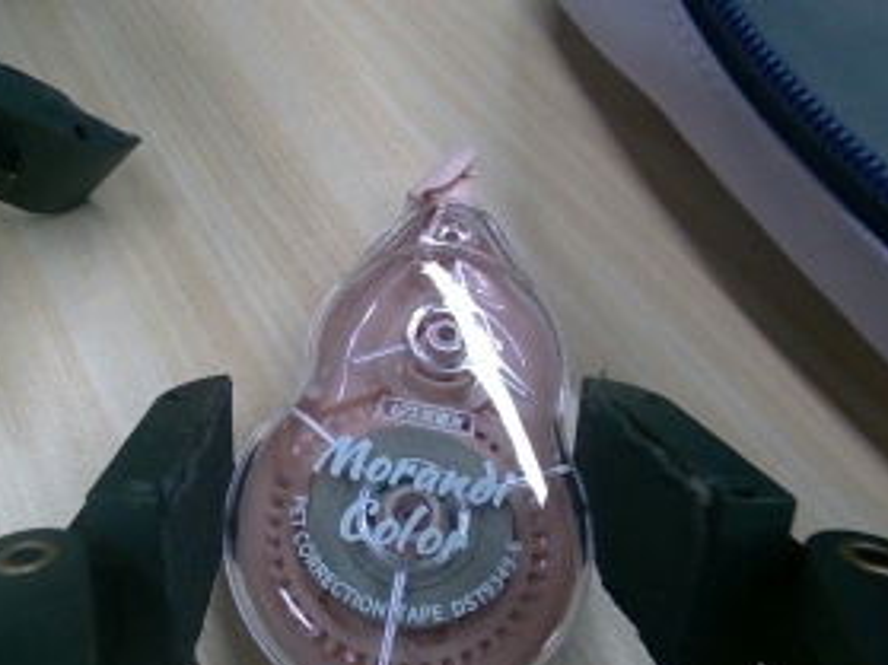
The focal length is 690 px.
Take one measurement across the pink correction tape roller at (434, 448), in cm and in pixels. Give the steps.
Physical size ≈ 4.0 cm
Opposite edges: (308, 380), (587, 531)
Apparent size = √((587 − 308)² + (531 − 380)²) = 317 px
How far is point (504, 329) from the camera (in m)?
0.094
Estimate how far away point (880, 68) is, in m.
0.158
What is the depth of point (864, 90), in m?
0.155
